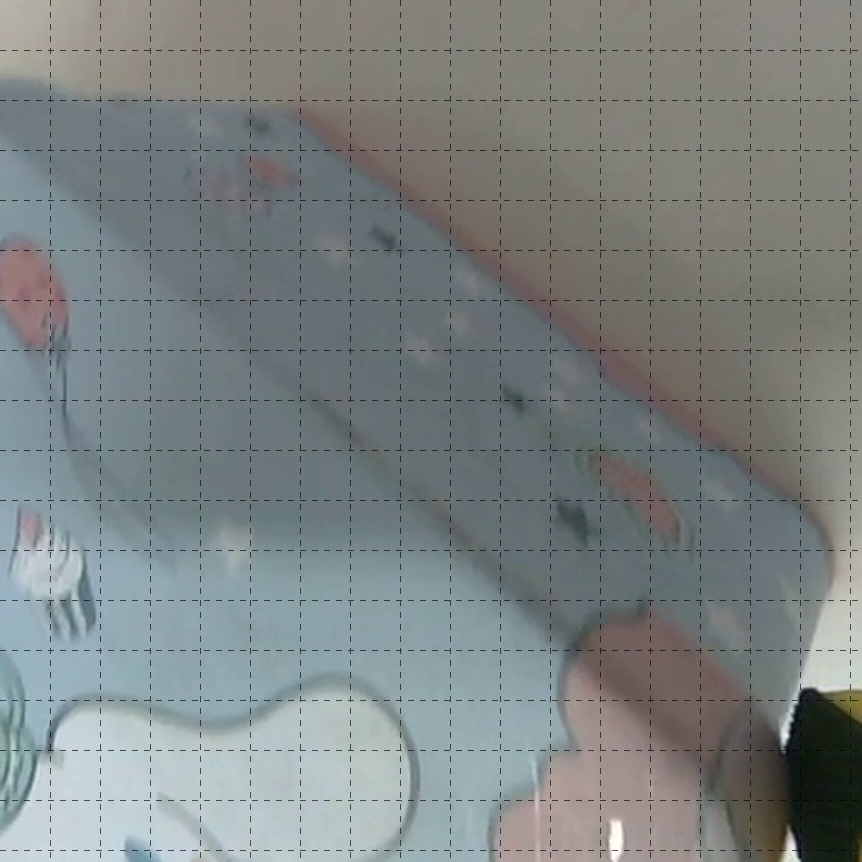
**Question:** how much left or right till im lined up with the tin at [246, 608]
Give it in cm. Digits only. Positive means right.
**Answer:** -1.1

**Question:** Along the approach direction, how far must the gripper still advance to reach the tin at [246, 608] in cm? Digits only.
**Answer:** 0.9

